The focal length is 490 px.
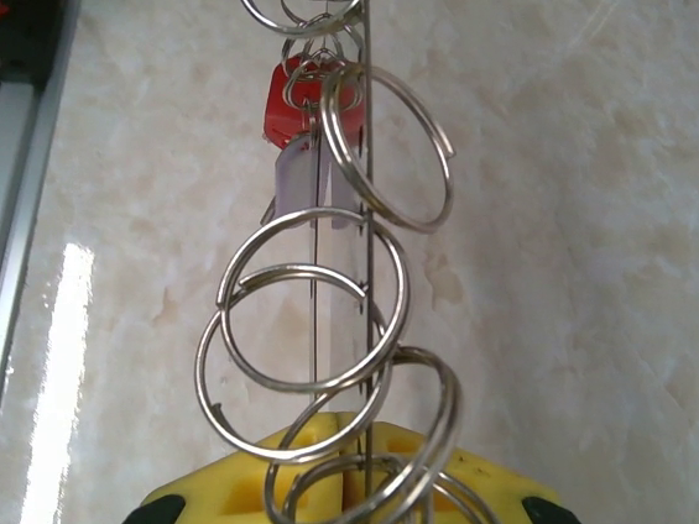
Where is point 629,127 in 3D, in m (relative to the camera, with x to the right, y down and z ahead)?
(0.273, -0.131, 0.468)

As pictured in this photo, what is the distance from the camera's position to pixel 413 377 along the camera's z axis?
1.062 feet

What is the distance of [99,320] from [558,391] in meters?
0.309

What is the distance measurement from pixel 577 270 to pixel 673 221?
0.123 meters

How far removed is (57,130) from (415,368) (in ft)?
0.998

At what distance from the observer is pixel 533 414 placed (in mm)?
329

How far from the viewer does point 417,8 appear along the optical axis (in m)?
0.481

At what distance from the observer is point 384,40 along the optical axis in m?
0.452

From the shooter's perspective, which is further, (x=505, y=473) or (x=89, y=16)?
(x=89, y=16)

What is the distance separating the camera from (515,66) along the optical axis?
47.3 cm

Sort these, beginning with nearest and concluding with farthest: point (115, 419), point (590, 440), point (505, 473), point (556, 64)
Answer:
point (505, 473), point (115, 419), point (590, 440), point (556, 64)

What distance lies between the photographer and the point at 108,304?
0.305 meters

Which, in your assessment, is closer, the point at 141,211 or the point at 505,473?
the point at 505,473

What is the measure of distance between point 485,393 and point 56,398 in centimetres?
26.5

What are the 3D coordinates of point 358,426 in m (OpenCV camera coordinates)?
(0.002, 0.029, 0.084)

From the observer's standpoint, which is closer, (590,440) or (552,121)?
(590,440)

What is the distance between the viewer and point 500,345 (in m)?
0.345

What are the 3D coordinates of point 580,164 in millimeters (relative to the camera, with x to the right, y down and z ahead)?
(209, -87, 434)

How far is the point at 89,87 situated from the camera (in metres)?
0.369

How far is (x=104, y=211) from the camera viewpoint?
1.082 ft

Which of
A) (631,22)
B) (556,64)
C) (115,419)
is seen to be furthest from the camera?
(631,22)

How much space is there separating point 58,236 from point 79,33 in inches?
7.18
